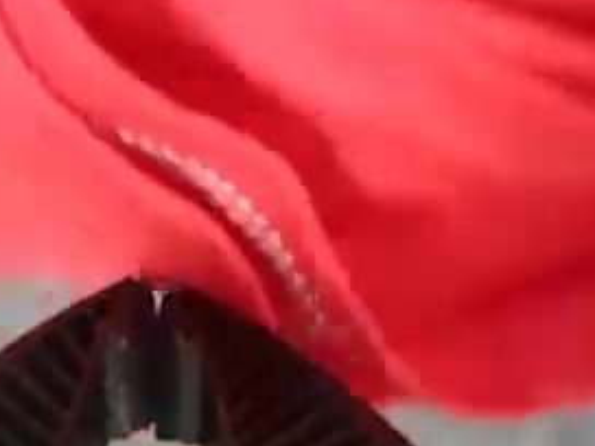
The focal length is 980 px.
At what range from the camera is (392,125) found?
13.7 centimetres

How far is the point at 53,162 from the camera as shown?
0.134 metres

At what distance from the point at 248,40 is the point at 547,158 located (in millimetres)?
45

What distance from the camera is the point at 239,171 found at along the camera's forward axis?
0.135 m

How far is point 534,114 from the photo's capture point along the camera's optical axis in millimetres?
136

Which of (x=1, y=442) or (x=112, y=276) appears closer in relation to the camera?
(x=1, y=442)

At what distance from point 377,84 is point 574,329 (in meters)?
0.047

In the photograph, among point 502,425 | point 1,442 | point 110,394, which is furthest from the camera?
point 502,425

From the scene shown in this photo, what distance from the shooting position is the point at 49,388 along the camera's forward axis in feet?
0.354

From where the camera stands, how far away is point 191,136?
13.2cm

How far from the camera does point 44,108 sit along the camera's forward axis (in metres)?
0.131

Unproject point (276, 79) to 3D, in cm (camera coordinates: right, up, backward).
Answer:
(-0.3, 1.9, -13.3)

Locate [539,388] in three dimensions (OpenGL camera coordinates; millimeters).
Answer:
(35, -24, -148)

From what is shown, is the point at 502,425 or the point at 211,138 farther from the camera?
the point at 502,425

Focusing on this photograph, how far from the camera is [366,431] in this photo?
10.4 centimetres

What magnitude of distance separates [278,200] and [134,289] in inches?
0.93

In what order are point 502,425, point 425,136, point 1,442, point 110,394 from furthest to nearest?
1. point 502,425
2. point 425,136
3. point 110,394
4. point 1,442

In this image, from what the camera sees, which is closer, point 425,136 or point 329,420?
point 329,420

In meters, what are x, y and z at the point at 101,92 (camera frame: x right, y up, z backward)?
(-0.026, 0.017, -0.130)

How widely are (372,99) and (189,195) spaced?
0.029m

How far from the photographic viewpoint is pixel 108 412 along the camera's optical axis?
11.8 centimetres
